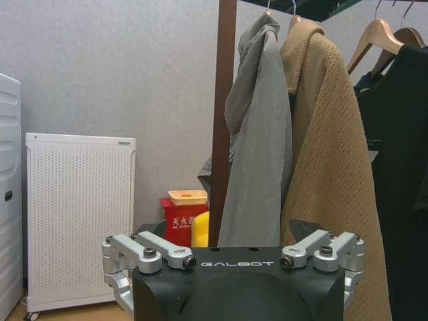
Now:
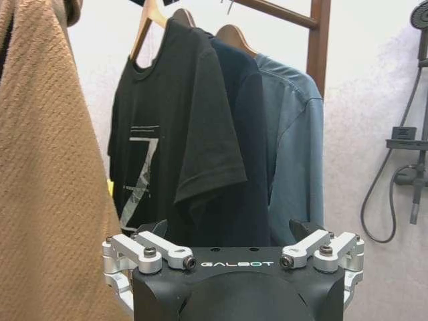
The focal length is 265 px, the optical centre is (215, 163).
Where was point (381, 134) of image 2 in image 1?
out of view
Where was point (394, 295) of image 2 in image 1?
out of view
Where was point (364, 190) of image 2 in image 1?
out of view
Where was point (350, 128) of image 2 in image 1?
out of view
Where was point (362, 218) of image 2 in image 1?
out of view
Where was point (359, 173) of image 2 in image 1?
out of view
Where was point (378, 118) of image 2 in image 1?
out of view
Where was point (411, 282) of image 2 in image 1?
out of view
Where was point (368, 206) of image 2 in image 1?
out of view
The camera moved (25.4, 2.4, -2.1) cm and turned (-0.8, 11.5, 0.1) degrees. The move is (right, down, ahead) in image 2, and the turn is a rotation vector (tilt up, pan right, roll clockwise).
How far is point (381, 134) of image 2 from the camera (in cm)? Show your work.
In image 1: out of view, so can't triangulate
Depth ~ 129.1 cm
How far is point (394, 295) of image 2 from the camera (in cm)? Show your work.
In image 1: out of view, so can't triangulate
Depth ~ 129.5 cm
